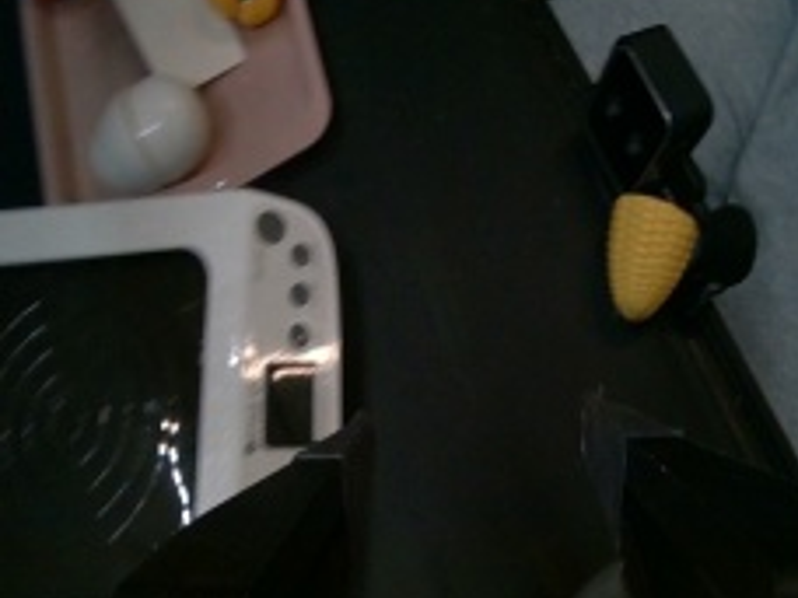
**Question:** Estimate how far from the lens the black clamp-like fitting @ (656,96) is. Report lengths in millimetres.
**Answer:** 241

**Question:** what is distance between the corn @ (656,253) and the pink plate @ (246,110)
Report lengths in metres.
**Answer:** 0.220

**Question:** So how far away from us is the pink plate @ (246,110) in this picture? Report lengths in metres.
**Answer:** 0.298

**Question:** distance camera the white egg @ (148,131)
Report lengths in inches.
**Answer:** 10.5

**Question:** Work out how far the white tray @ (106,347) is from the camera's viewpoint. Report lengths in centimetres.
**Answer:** 23.8

